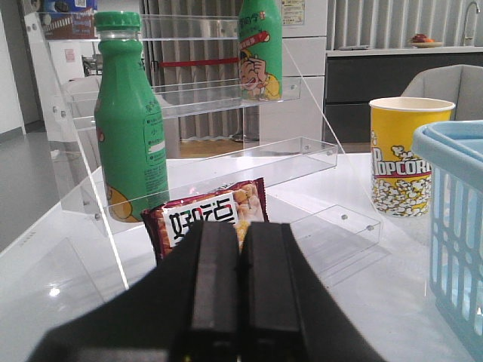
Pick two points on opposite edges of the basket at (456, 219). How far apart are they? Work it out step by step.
Physical size: about 20.3 cm
Opposite edges: (447, 121), (447, 322)
Size in pixels = 322 - 121 = 201 px
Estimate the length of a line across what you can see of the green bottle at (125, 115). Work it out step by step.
Physical size: about 6.4 cm
Opposite edges: (94, 120), (161, 110)
Size in pixels = sqrt((161 - 94)^2 + (120 - 110)^2) = 68 px
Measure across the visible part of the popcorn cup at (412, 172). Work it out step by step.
Physical size: about 19.8 cm
Opposite edges: (412, 97), (412, 216)
Size in pixels = 216 - 97 = 119 px
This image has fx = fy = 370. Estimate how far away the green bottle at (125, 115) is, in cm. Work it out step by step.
Depth = focal length * physical size / size in pixels = 370 * 6.4 / 68 = 34.8 cm
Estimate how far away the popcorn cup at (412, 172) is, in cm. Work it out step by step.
Depth = focal length * physical size / size in pixels = 370 * 19.8 / 119 = 61.6 cm
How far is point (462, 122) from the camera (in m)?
0.391
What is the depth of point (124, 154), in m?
0.363
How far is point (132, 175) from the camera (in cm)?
36.9
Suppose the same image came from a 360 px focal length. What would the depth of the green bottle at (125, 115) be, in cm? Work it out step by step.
Depth = focal length * physical size / size in pixels = 360 * 6.4 / 68 = 33.9 cm
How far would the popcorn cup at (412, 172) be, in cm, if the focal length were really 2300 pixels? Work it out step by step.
Depth = focal length * physical size / size in pixels = 2300 * 19.8 / 119 = 382.7 cm
